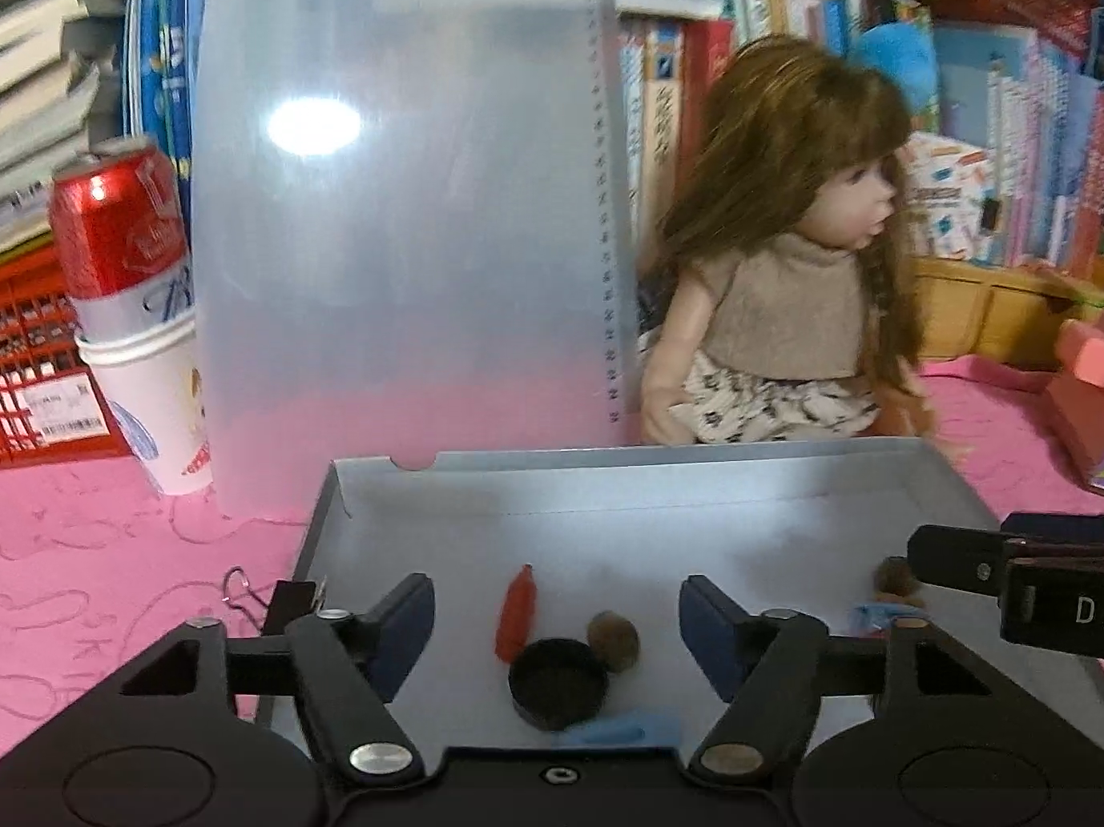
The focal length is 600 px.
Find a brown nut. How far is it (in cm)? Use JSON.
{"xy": [614, 640], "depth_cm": 20.2}
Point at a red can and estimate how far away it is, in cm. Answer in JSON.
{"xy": [116, 226], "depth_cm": 18.9}
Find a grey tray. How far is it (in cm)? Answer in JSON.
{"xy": [725, 482], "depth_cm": 27.2}
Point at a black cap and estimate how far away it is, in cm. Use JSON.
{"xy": [558, 684], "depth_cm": 18.8}
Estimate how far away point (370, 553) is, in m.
0.243
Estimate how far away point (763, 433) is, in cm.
34.0
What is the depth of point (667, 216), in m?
0.301
